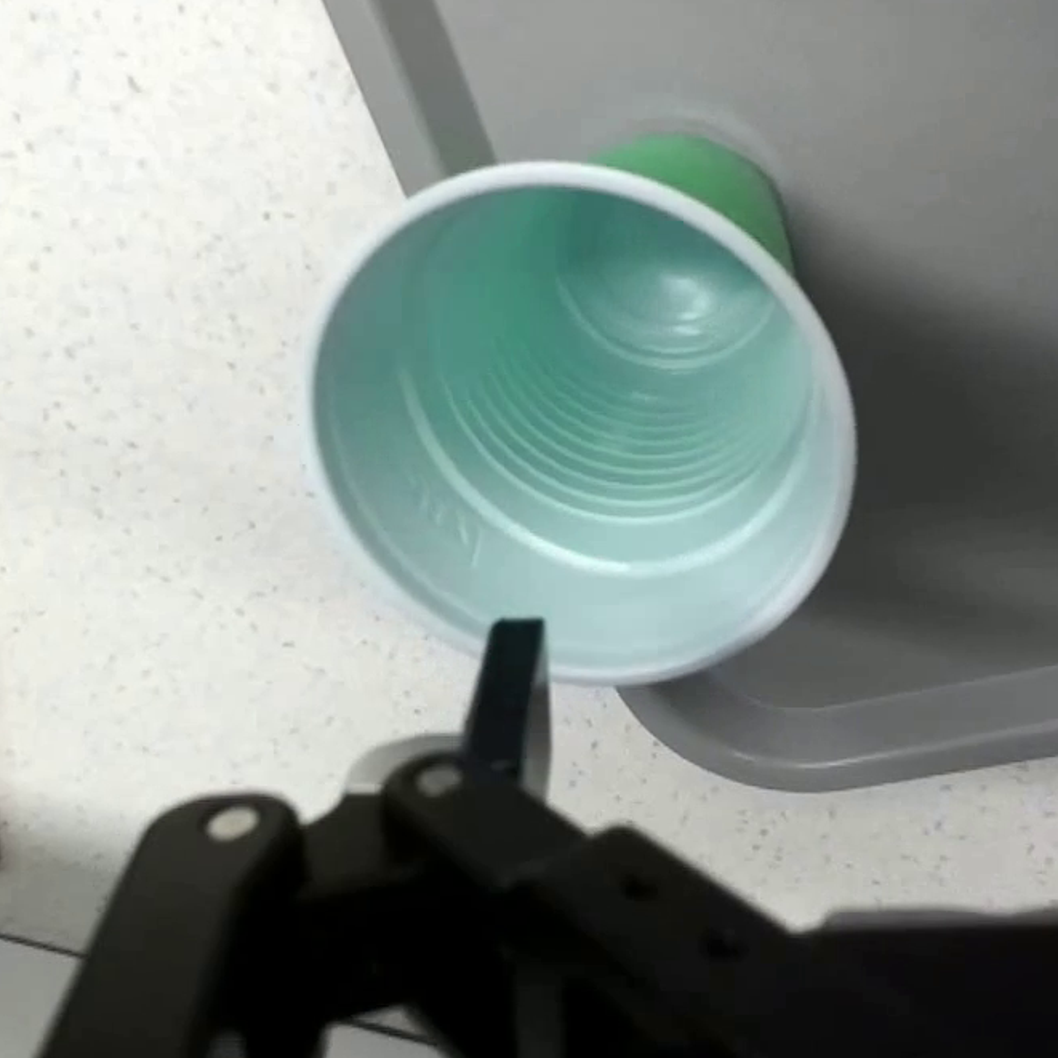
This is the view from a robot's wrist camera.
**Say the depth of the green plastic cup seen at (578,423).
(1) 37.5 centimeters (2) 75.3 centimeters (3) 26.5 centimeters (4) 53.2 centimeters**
(3)

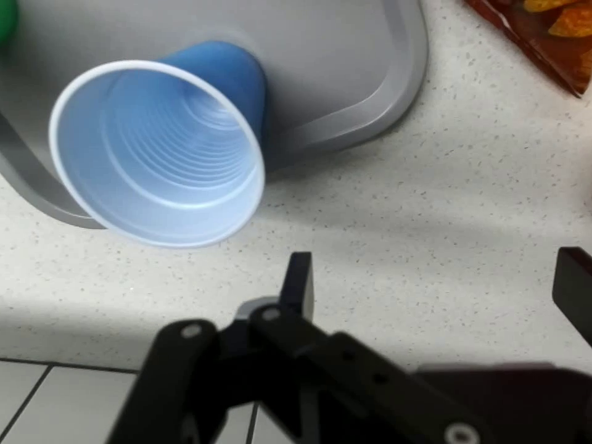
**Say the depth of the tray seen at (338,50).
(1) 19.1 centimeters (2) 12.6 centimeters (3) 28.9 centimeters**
(3)

